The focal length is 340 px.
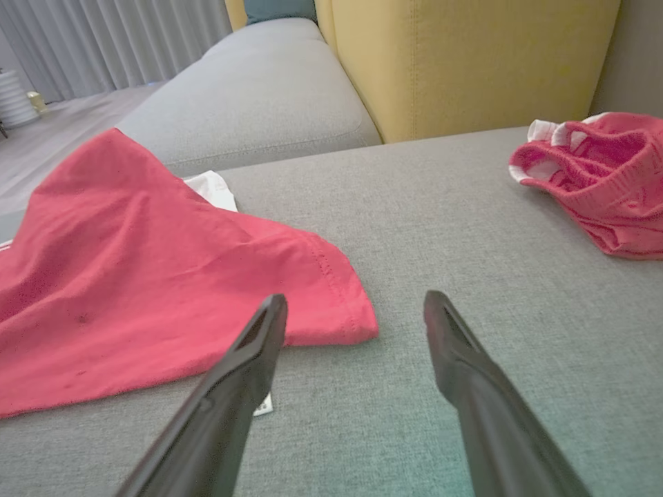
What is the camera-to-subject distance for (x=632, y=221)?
178 mm

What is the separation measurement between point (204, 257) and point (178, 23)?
3790 millimetres

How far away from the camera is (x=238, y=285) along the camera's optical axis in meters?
0.20

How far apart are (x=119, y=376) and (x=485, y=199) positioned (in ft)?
0.87

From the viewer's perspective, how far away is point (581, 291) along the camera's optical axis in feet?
0.57

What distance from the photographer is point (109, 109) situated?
274.4 cm

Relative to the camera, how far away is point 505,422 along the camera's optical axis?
0.06 m

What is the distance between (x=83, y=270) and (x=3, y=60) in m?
4.06

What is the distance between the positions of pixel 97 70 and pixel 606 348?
168.35 inches

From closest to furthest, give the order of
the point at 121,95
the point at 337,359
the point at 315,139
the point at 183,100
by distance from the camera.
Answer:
the point at 337,359, the point at 315,139, the point at 183,100, the point at 121,95

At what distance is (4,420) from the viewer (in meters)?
0.17

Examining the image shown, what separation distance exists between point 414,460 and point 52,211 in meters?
0.26

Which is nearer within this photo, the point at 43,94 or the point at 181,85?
the point at 181,85

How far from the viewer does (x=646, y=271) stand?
17.9cm

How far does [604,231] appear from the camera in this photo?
0.19m

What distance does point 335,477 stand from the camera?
127mm

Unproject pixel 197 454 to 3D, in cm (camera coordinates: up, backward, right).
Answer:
(-3.7, -5.9, -2.4)

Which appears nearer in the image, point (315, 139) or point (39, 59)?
point (315, 139)

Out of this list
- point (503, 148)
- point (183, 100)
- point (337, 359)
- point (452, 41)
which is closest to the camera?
point (337, 359)

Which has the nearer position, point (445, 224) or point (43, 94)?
point (445, 224)

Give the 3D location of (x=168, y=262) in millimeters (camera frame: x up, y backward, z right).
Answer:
(-9, -217, -101)

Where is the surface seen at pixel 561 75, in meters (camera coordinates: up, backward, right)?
(0.243, -0.470, 0.322)

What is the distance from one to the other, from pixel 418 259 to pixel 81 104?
3.87 m
